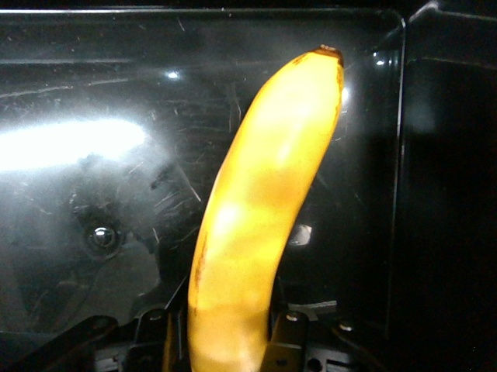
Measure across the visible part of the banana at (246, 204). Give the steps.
Real size ≈ 3.6 cm
Edges: (211, 193), (294, 219)
Apparent size = √((294 - 211)² + (219 - 193)²) = 87 px
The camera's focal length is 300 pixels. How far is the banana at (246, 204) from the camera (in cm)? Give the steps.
Depth = focal length · real size / apparent size = 300 · 3.6 / 87 = 12.4 cm
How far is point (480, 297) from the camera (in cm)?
13.1
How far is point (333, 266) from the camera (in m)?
0.168
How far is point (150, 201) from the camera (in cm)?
15.6
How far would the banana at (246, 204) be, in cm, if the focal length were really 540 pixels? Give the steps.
Depth = focal length · real size / apparent size = 540 · 3.6 / 87 = 22.3 cm
